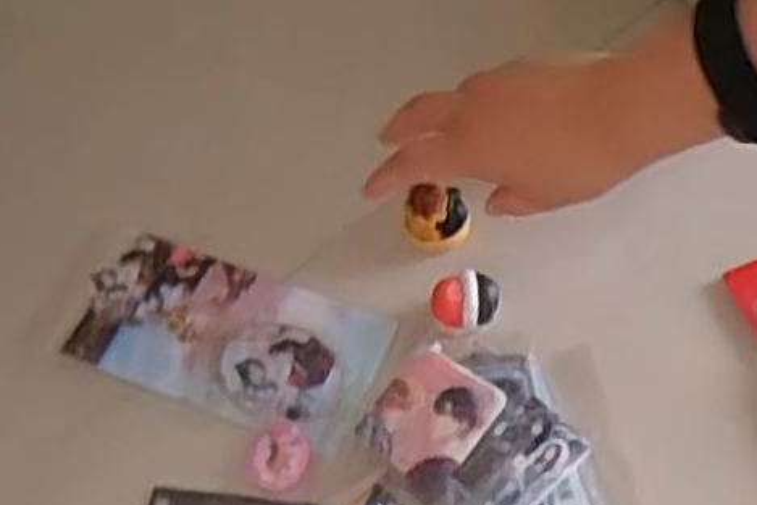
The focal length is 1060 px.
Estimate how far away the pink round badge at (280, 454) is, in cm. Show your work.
Edge pixels: (283, 421), (283, 495)
Physical size ≈ 3.6 cm
Size in pixels = 495 − 421 = 74 px
Depth = focal length × physical size / size in pixels = 1060 × 3.6 / 74 = 51.6 cm
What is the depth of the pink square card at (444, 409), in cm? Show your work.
Edge pixels: (468, 368), (393, 468)
Physical size ≈ 6.0 cm
Size in pixels = √((468 − 393)² + (468 − 368)²) = 125 px
Depth = focal length × physical size / size in pixels = 1060 × 6.0 / 125 = 50.9 cm
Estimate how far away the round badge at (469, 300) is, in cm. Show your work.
Edge pixels: (429, 300), (500, 300)
Physical size ≈ 3.7 cm
Size in pixels = 500 − 429 = 71 px
Depth = focal length × physical size / size in pixels = 1060 × 3.7 / 71 = 55.2 cm
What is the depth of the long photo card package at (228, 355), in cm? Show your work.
Edge pixels: (91, 277), (377, 377)
Physical size ≈ 16.1 cm
Size in pixels = √((377 − 91)² + (377 − 277)²) = 303 px
Depth = focal length × physical size / size in pixels = 1060 × 16.1 / 303 = 56.3 cm
